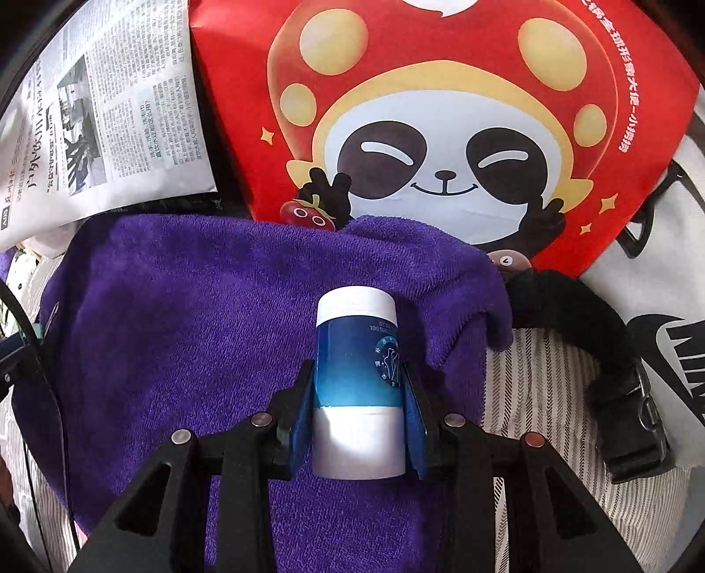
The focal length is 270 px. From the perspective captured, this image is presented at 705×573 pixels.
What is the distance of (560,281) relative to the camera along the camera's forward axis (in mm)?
127

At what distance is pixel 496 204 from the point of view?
110 mm

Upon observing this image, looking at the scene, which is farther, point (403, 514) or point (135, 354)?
point (135, 354)

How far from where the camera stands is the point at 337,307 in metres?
0.109

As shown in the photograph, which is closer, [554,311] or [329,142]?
[329,142]

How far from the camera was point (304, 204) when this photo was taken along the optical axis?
0.136 m

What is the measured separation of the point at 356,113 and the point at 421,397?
10.9 centimetres

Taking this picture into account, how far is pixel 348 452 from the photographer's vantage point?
82 millimetres

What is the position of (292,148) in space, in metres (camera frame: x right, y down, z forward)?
(-0.030, -0.069, 0.109)

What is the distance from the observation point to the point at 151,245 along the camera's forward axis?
15.1 cm

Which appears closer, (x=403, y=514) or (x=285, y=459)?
(x=285, y=459)

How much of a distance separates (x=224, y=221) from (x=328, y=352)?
0.098 m

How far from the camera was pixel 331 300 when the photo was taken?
0.368ft

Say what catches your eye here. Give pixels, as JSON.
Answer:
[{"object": "white Nike bag", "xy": [661, 287]}, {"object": "black strap", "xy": [617, 366]}]

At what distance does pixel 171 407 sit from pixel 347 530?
112 mm

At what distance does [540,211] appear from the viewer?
0.106 m

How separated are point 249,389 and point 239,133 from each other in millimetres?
127

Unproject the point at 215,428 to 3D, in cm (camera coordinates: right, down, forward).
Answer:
(-7.2, 6.5, 11.2)
